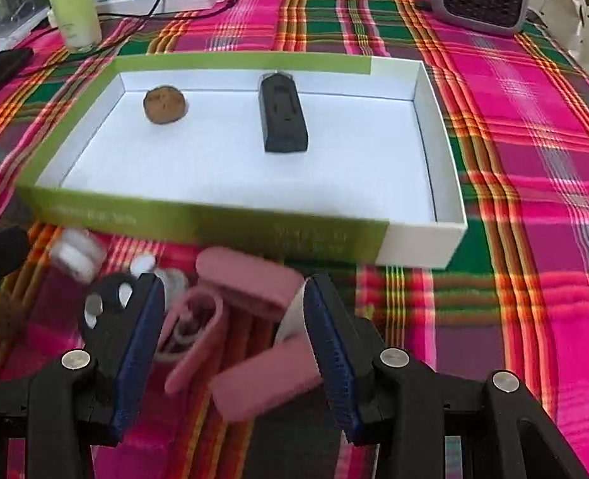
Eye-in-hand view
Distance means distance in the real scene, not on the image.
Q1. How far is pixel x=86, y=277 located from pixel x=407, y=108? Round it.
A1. 24 cm

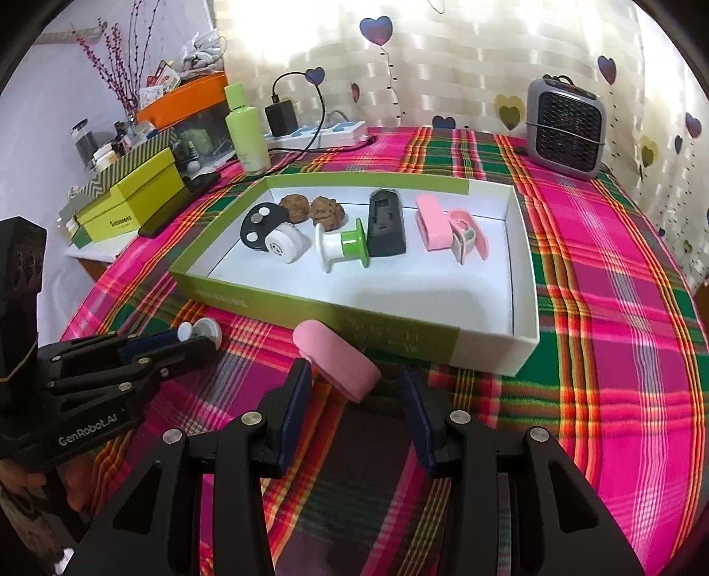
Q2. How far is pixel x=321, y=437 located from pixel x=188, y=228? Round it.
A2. 31 cm

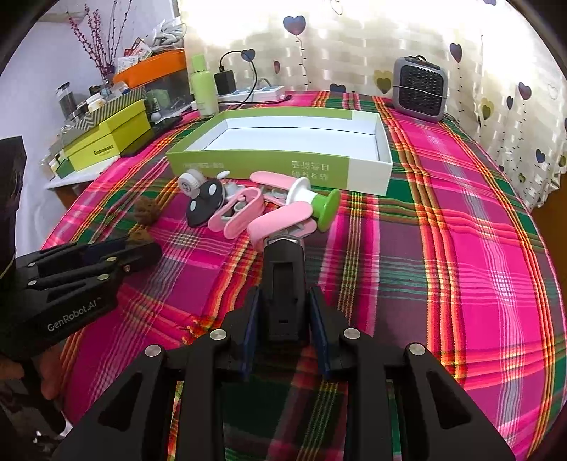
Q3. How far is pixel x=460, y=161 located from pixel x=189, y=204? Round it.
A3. 36 cm

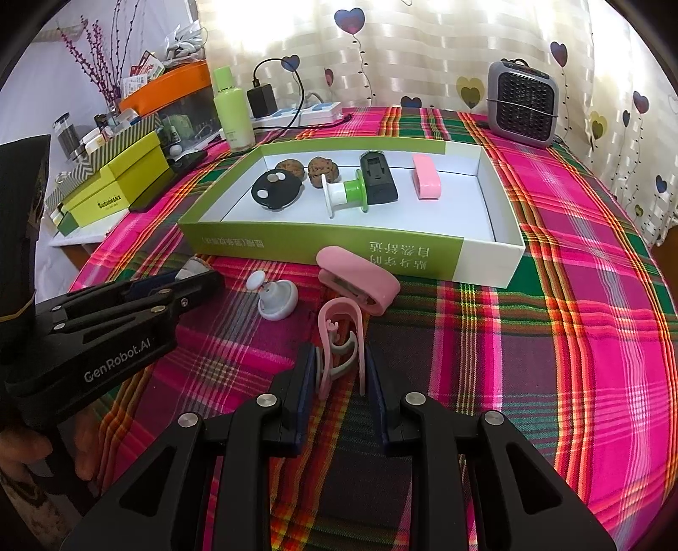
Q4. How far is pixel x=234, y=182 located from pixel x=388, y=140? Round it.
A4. 16 cm

